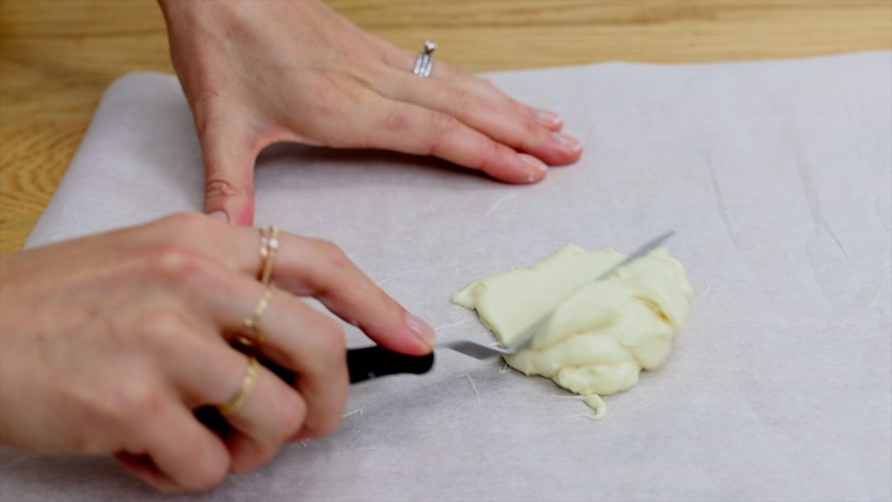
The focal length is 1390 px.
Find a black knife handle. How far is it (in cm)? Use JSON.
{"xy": [356, 368], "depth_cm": 42.4}
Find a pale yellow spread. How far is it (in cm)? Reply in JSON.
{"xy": [586, 317], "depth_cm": 48.3}
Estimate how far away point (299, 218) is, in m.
0.57
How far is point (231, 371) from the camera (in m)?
0.38
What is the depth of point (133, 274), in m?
0.39
